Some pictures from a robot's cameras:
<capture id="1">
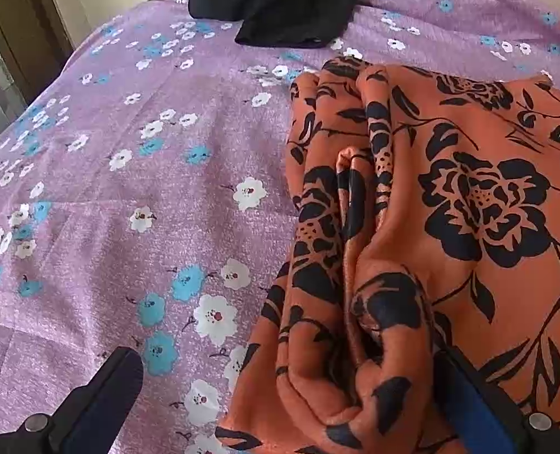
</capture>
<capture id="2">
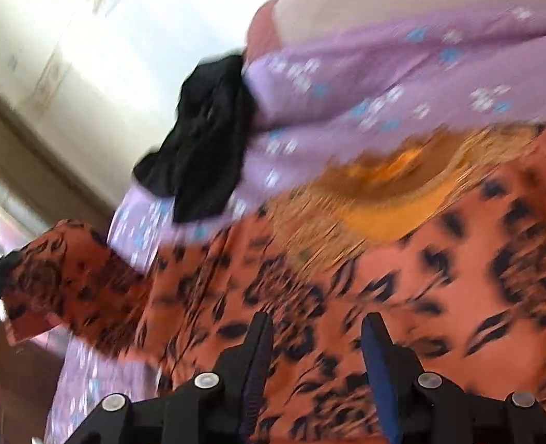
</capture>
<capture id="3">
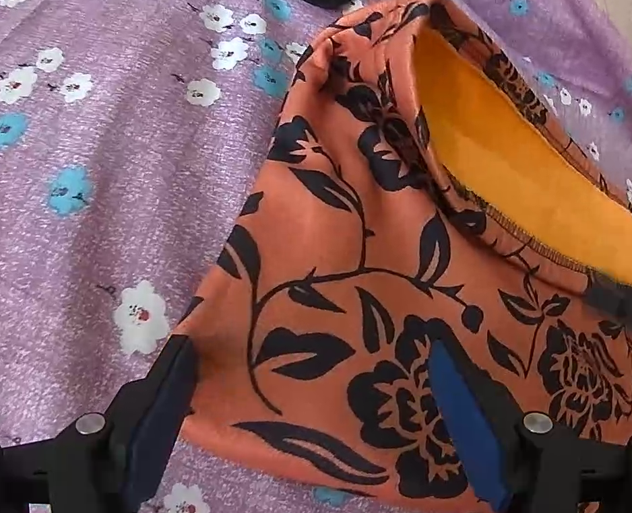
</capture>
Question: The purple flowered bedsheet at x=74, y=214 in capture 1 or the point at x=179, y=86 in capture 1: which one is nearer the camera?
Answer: the purple flowered bedsheet at x=74, y=214 in capture 1

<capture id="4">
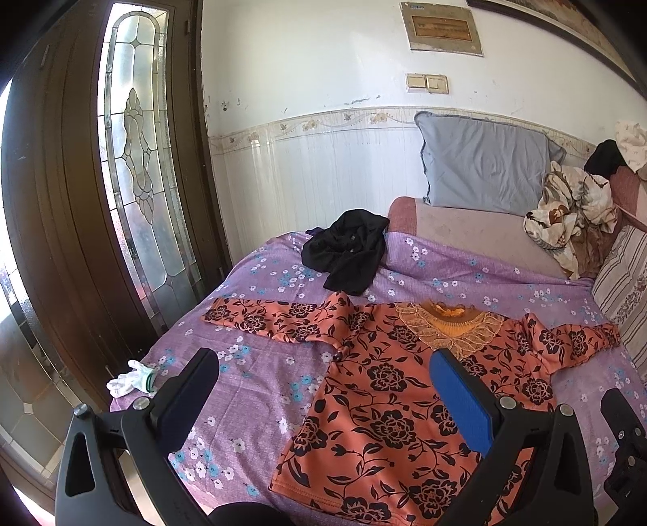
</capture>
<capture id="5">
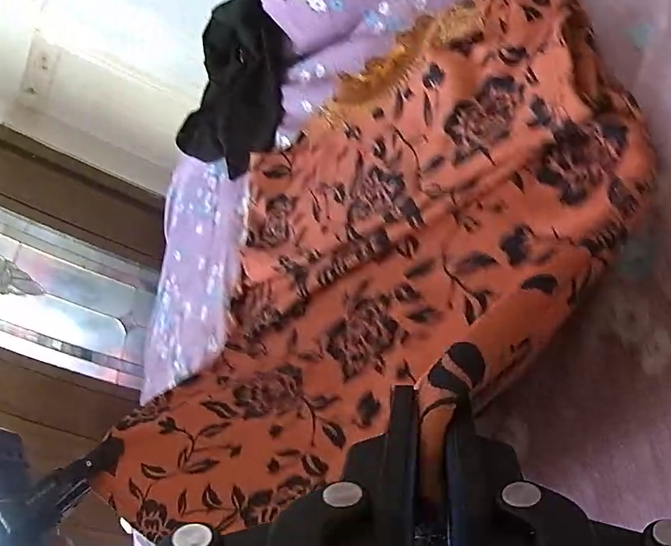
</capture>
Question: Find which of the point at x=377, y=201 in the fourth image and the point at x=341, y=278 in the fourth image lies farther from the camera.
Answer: the point at x=377, y=201 in the fourth image

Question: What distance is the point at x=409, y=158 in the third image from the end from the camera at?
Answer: 18.9 cm

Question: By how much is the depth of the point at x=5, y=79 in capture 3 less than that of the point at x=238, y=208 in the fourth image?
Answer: 107.1 cm

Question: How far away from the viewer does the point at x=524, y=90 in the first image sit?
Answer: 21.2 cm

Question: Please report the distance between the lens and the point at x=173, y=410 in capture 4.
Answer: 6.4 cm

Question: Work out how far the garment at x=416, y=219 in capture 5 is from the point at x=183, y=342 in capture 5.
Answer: 50.2 cm

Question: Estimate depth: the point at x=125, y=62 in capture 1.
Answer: 43.0 cm

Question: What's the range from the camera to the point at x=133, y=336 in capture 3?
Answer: 14.9 cm

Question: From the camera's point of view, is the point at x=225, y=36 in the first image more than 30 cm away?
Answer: yes

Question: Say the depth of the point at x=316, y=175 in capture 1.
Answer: 16.6 cm

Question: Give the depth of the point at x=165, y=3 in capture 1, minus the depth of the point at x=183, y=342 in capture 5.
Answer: -17.6 cm

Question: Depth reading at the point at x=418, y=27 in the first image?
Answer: 39.4 cm

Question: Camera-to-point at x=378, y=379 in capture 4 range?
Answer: 38.5 cm

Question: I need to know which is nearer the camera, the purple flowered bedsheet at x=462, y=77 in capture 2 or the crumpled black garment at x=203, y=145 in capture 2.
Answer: the purple flowered bedsheet

